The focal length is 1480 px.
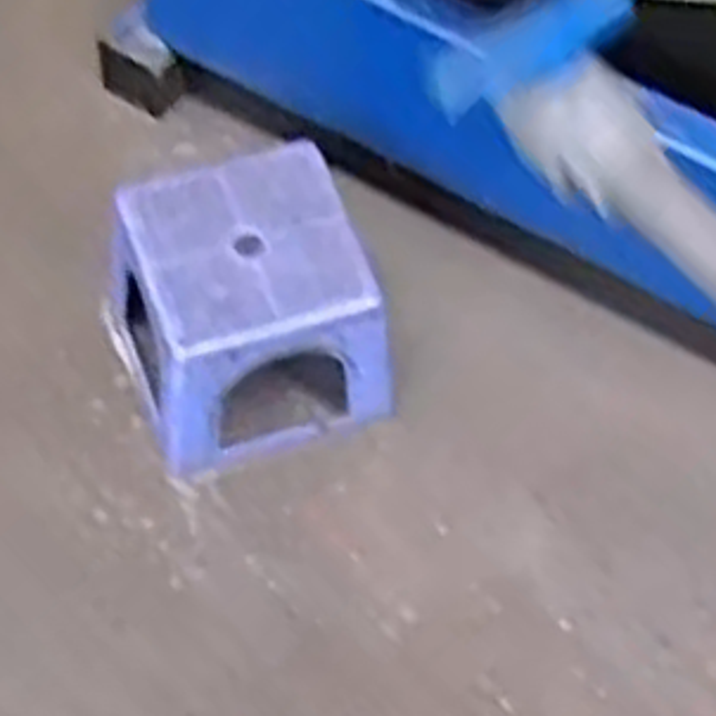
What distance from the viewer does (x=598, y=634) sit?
1493 mm

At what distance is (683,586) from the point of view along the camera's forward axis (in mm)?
1522

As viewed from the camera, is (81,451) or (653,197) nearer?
(653,197)

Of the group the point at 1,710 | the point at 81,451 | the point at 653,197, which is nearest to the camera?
the point at 653,197

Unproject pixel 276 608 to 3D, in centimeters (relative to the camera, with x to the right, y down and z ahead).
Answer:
(-8.3, 25.3, 147.4)

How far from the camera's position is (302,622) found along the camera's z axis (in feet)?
4.825

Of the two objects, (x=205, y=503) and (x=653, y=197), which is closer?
(x=653, y=197)

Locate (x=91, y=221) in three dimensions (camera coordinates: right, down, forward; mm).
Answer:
(-324, -164, 1812)

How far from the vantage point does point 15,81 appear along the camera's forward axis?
74.10 inches

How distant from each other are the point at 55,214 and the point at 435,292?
493 millimetres

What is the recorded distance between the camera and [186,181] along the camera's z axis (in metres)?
1.506

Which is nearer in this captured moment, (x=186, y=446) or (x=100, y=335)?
(x=186, y=446)

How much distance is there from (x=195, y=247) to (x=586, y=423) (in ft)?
1.528

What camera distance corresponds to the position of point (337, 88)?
1.646 meters

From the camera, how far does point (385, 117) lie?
1635mm

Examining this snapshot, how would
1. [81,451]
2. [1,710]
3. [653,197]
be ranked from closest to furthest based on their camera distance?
[653,197] → [1,710] → [81,451]

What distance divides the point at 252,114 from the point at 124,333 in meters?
0.312

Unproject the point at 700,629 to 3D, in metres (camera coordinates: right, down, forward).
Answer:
(0.350, 0.277, 1.496)

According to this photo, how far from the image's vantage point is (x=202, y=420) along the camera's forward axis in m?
1.447

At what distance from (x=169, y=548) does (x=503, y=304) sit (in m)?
0.461

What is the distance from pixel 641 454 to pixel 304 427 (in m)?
0.363

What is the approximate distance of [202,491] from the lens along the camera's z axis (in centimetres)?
152.5

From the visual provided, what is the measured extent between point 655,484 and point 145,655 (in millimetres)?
568
